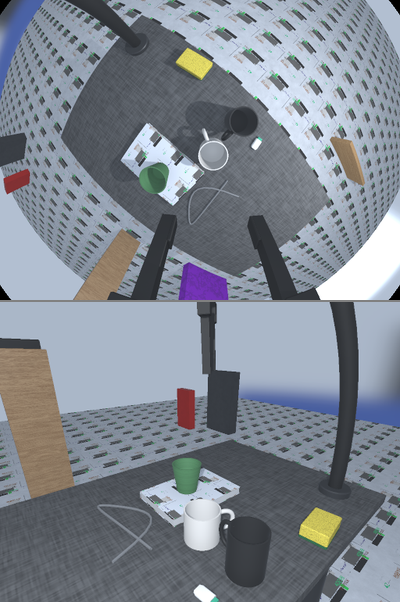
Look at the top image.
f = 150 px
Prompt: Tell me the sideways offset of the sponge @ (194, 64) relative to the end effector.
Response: Left: 0.04 metres

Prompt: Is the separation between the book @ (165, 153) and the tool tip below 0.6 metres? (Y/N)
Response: Y

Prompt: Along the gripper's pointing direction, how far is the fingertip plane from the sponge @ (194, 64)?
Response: About 0.34 metres

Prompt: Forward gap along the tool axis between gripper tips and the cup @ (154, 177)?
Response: About 0.32 metres

